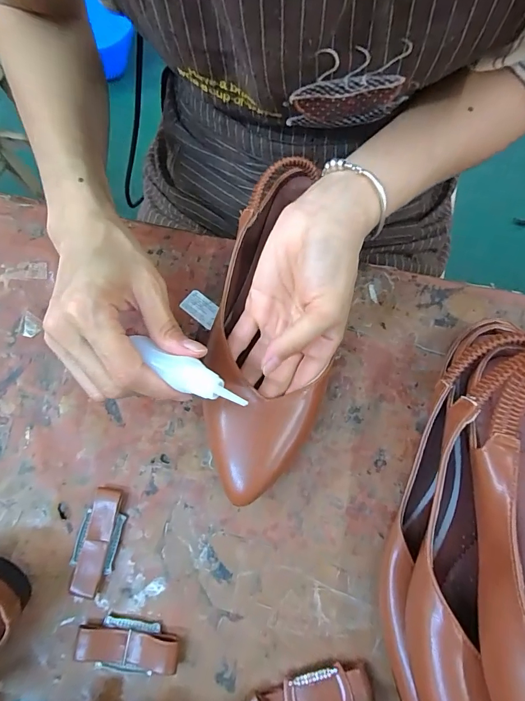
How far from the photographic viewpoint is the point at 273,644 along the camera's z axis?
0.246 meters

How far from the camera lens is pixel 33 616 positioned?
25.7 centimetres

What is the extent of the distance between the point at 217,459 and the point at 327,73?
252 mm

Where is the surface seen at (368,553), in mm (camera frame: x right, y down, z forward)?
(72, 138, 261)

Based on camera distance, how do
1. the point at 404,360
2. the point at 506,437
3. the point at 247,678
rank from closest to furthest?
the point at 506,437 → the point at 247,678 → the point at 404,360

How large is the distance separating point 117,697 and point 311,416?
215mm

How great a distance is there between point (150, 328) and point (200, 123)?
23.0cm

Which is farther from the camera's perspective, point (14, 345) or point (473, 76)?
point (14, 345)

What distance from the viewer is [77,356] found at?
21.7 centimetres

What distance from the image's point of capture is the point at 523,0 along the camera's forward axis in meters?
0.191

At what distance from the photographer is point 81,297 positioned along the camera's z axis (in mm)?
203

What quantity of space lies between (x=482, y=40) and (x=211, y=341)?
0.237 metres

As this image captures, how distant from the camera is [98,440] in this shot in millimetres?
288

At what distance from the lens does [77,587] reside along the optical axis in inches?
9.93

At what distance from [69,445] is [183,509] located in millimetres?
99

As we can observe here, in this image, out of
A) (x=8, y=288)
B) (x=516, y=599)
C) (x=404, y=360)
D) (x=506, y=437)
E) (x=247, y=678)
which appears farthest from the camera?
(x=8, y=288)

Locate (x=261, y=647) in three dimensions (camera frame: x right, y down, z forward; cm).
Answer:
(-0.1, 19.0, 24.6)

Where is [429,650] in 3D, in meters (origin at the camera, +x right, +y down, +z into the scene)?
(0.086, 0.155, 0.198)

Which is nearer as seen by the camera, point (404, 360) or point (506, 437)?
point (506, 437)

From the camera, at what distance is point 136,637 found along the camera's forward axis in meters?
0.243

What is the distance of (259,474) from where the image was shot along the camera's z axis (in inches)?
10.11

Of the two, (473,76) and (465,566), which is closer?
(465,566)
